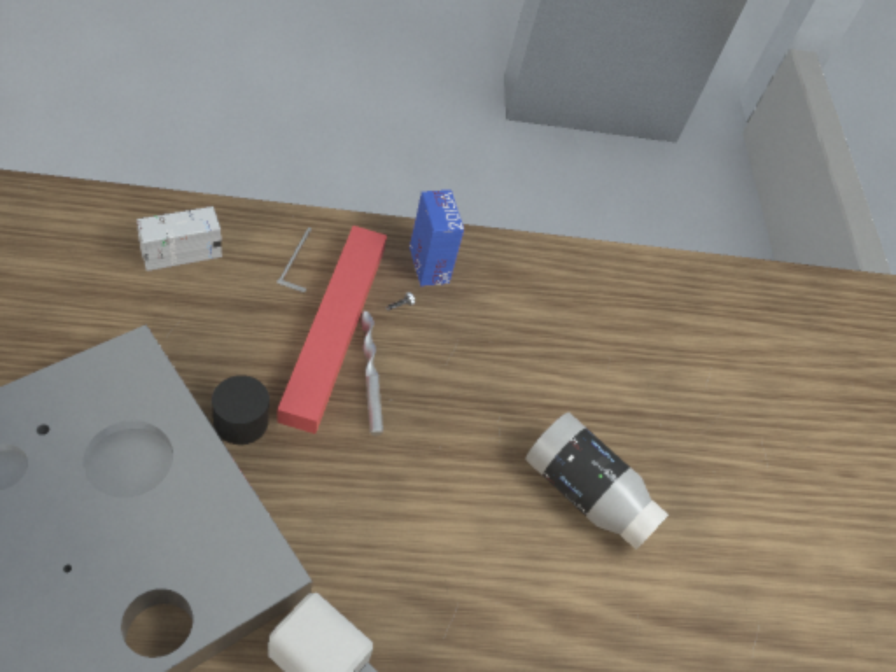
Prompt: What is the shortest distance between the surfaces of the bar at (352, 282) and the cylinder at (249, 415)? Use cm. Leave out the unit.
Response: 0.5

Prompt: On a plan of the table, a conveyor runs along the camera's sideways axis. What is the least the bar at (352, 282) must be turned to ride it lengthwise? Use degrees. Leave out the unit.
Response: 77

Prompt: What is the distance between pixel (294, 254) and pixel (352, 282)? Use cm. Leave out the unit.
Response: 5.5

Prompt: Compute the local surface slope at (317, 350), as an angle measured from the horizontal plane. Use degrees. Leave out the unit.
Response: 0

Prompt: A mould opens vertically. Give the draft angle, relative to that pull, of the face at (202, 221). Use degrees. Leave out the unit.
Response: 89

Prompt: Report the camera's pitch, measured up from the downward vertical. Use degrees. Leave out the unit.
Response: 36

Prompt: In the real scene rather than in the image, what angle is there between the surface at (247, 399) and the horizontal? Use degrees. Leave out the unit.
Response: 0

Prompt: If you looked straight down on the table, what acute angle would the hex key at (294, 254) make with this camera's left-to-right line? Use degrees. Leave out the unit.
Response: 73

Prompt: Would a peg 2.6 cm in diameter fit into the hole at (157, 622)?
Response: yes

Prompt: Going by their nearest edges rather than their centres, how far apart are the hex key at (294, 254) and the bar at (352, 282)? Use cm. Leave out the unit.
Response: 1.6

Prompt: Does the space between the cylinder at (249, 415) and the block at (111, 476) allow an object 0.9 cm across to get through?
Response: no

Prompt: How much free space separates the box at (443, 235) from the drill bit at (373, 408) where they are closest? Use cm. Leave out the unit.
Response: 4.8

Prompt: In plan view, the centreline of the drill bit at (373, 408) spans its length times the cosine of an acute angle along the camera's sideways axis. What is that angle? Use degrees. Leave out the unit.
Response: 83

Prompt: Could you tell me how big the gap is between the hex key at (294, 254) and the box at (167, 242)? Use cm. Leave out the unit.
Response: 4.5

